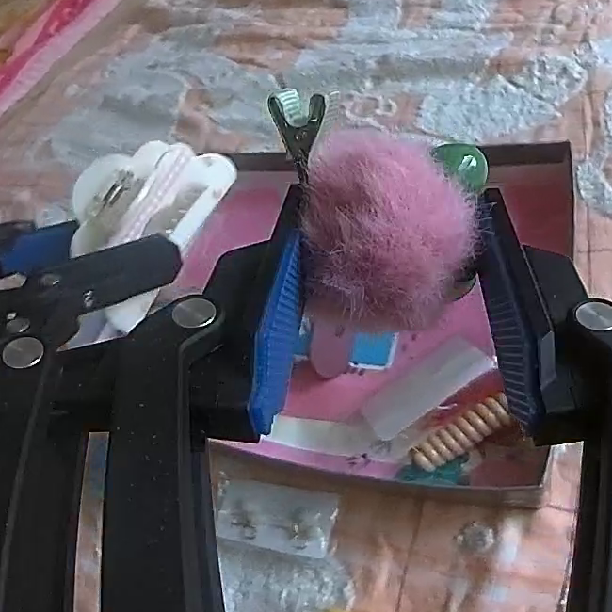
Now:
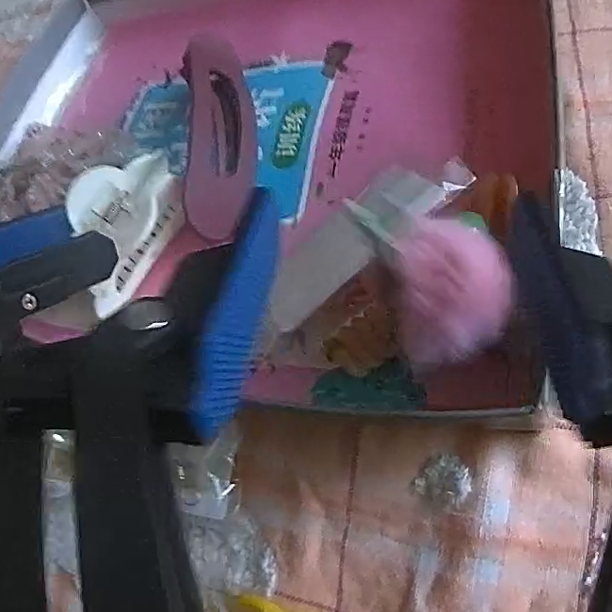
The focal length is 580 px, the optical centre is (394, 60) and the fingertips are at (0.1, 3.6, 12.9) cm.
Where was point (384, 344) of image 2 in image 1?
[448, 449]
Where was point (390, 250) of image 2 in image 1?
[457, 395]
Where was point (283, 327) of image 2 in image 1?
[382, 436]
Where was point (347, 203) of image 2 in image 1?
[424, 360]
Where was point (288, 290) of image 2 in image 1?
[384, 414]
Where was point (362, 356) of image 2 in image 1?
[433, 458]
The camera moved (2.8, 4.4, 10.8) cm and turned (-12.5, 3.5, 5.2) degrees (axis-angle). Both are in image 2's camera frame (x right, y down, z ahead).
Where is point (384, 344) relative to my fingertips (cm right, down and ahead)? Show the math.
In image 1: (448, 449)
Lens distortion: too large to triangulate
Estimated depth ≈ 15.9 cm
Right of the camera ≈ -0.3 cm
Down from the camera ≈ 8.5 cm
From the fingertips = (right, down, depth) − fingertips = (-0.3, 8.5, 15.9) − (0.1, 3.6, 12.9) = (-0.4, 4.9, 3.0) cm
Between the fingers? no
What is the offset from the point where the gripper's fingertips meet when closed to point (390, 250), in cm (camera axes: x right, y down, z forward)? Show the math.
In image 1: (457, 395)
Lens distortion: too large to triangulate
Estimated depth ≈ 17.1 cm
Right of the camera ≈ -0.1 cm
Down from the camera ≈ 5.8 cm
From the fingertips = (right, down, depth) − fingertips = (-0.1, 5.8, 17.1) − (0.1, 3.6, 12.9) = (-0.2, 2.2, 4.2) cm
Between the fingers? no
